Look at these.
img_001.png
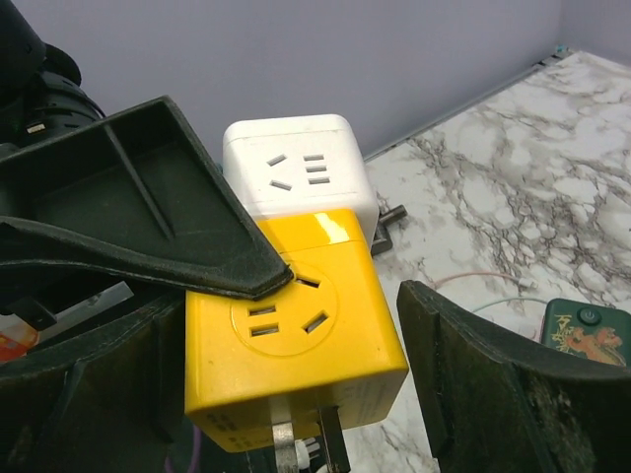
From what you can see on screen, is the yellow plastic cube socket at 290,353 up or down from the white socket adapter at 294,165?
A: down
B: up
A
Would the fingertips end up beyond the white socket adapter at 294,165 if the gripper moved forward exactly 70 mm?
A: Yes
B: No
A
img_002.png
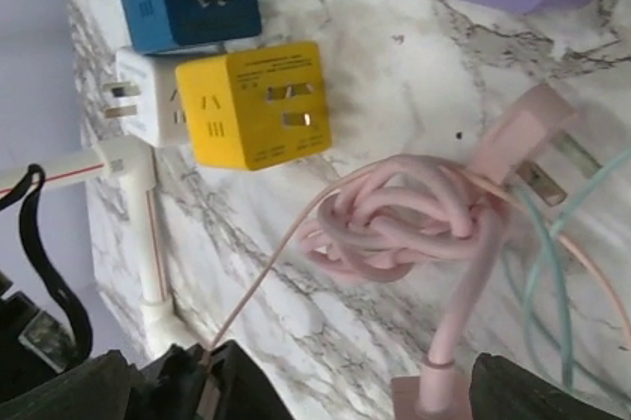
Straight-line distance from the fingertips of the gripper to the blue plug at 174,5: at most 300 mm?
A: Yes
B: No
A
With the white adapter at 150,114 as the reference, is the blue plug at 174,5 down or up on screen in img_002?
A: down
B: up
B
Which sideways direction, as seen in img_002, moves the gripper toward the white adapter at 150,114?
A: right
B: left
B
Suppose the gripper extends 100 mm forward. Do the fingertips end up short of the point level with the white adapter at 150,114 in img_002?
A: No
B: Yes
B
